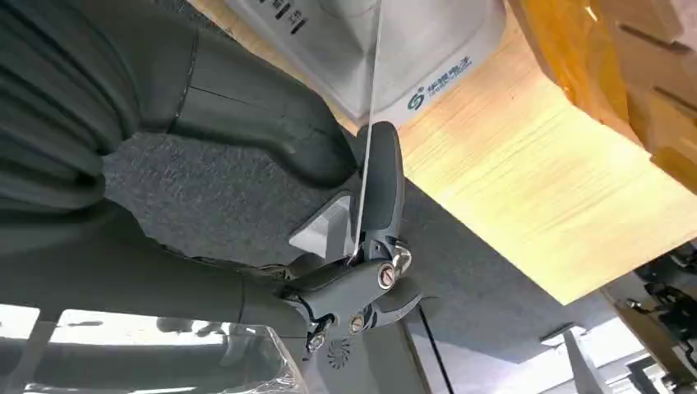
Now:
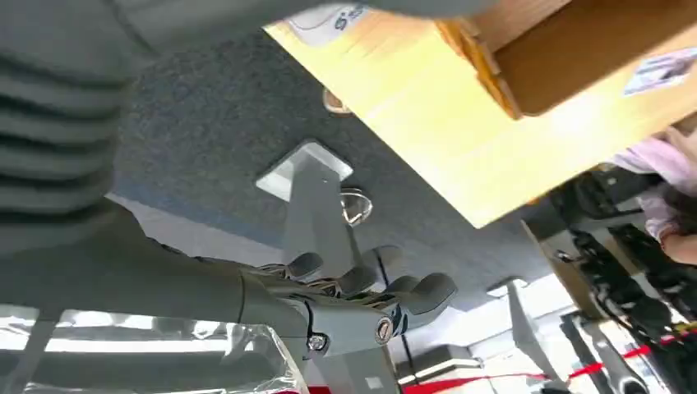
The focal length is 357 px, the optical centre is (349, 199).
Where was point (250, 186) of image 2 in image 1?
[283, 244]
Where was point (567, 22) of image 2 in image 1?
out of view
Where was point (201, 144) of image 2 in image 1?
[233, 204]
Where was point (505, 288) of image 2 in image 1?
[560, 336]
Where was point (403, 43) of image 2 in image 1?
[493, 102]
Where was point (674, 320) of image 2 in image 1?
out of view
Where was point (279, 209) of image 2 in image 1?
[313, 265]
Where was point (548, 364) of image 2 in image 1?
out of view
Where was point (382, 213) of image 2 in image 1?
[423, 264]
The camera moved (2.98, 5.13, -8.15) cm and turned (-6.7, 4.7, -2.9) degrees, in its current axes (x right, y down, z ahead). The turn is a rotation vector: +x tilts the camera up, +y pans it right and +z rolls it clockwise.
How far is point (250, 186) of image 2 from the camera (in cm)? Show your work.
Same point in image 1: (283, 244)
Lens distortion: small
Without the rotation = (283, 244) rotated by (6.7, -4.7, 2.9) degrees = (252, 198)
Disparity in y = 198 − 186 = 12 px
Pixels from centre = 198 − 199 = -1 px
Depth = (focal length × move down − pixels from centre × move ahead) / disparity = (357 × 5.13 − (-1) × (-8.15)) / 12 = (1831.41 − 8.15) / 12 = 1823.26 / 12 = 151.9 cm
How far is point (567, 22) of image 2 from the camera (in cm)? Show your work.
Same point in image 1: out of view, so can't triangulate
Depth by eye ≈ 22.1 cm
